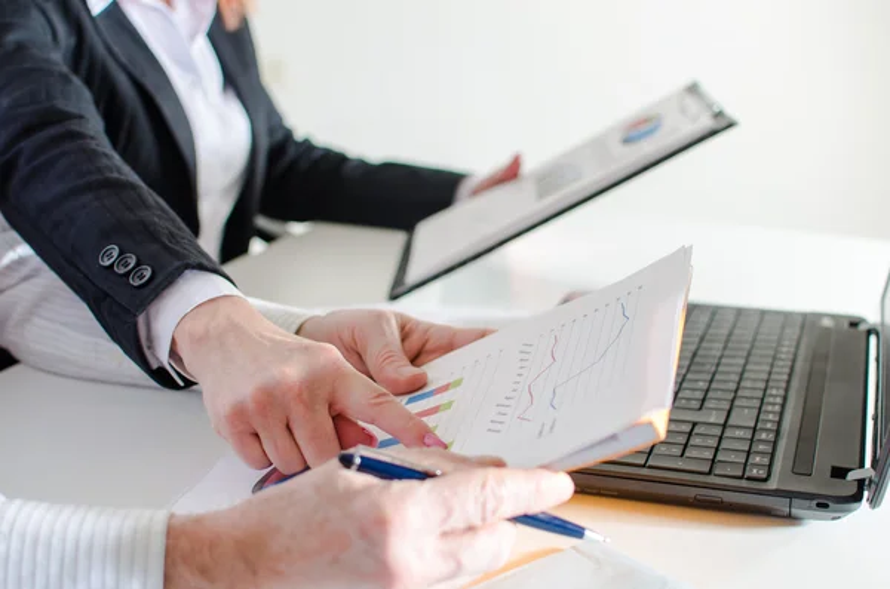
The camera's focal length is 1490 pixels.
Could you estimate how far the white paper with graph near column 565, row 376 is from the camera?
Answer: 713 mm.
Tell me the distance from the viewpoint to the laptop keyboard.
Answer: 835 mm.
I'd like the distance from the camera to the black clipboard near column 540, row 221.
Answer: 991 mm.
